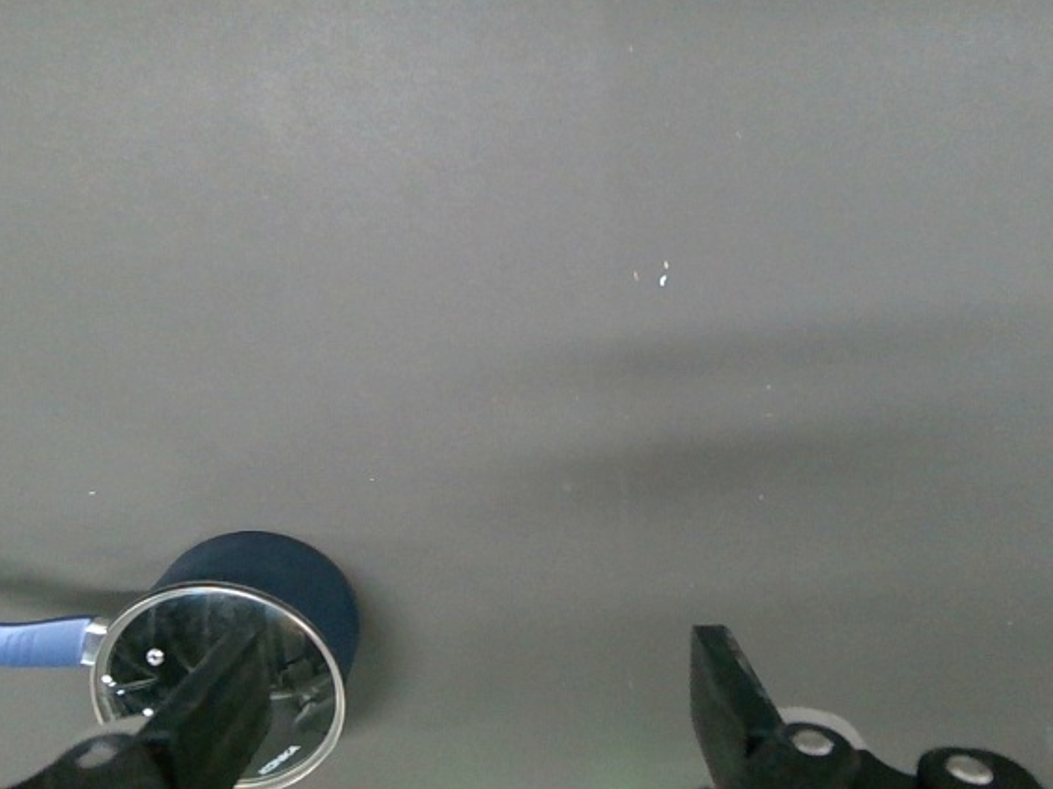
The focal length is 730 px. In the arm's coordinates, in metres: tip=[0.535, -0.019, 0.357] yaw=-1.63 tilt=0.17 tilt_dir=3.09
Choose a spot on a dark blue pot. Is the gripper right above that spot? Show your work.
Dark blue pot: pixel (288, 578)
Going straight down, the gripper lands at: (510, 358)
Gap right in the picture ~ -0.161 m
Gap up in the picture ~ -0.148 m
Picture right, in the arm's axes = (cos(yaw), sin(yaw)) = (cos(-1.63), sin(-1.63)) = (-0.059, -0.998)
Picture up, in the arm's axes = (-sin(yaw), cos(yaw)) = (0.998, -0.059)
Move = gap right * picture right + gap up * picture up = -0.161 * (-0.059, -0.998) + (-0.148) * (0.998, -0.059) = (-0.138, 0.169) m
Goal = tip + move = (0.535, -0.019) + (-0.138, 0.169) = (0.397, 0.150) m
Length of the move = sqrt((-0.138)**2 + 0.169**2) = 0.218 m
Lined up (within 0.02 m)? 0.218 >= 0.02, so no
